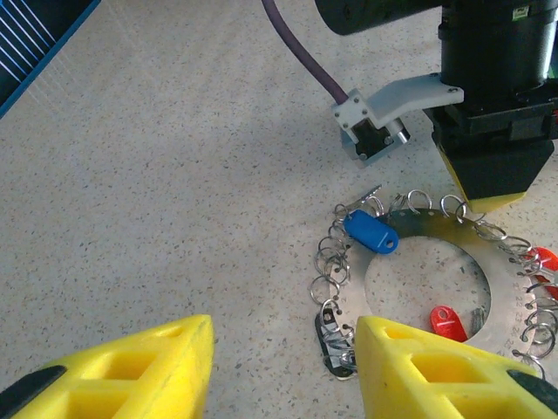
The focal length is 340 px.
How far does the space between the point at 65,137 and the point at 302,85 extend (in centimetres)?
31.3

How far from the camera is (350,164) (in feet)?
1.086

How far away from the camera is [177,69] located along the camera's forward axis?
474mm

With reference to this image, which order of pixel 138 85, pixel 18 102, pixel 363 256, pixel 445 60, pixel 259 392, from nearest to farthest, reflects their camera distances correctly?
pixel 445 60 < pixel 259 392 < pixel 363 256 < pixel 138 85 < pixel 18 102

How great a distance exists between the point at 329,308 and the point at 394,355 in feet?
0.654

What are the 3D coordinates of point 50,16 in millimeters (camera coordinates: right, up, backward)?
(-408, 344, -599)

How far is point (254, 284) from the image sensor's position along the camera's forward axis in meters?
0.284

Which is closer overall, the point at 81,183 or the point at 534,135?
the point at 534,135

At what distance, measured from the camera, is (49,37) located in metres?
0.600

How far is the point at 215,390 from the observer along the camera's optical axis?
0.805 ft

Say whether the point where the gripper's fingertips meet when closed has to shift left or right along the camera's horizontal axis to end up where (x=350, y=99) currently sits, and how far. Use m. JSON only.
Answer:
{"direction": "right", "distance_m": 0.042}

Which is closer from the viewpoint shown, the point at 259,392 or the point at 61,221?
the point at 259,392

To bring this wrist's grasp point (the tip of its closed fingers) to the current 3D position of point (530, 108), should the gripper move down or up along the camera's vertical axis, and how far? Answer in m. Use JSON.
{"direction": "up", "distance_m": 0.086}

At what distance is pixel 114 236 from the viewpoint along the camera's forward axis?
0.338 meters

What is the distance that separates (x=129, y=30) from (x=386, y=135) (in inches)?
21.13

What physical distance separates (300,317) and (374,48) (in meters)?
0.339

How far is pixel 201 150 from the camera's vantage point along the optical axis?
0.379 m

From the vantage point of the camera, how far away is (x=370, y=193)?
1.012 ft

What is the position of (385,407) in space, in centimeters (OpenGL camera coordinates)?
(2.2, -4.0, -6.9)

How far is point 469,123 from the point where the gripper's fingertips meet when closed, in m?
0.156

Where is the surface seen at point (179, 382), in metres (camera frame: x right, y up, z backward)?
(-0.020, -0.035, -0.068)

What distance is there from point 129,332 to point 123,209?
5.16 inches

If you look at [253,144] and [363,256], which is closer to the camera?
[363,256]

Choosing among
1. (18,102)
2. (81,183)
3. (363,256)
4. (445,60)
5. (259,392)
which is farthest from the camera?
(18,102)

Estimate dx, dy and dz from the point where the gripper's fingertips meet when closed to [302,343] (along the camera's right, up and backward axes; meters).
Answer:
(0.017, -0.066, -0.159)

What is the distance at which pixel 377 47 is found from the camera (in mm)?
418

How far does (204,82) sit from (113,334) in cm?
31.9
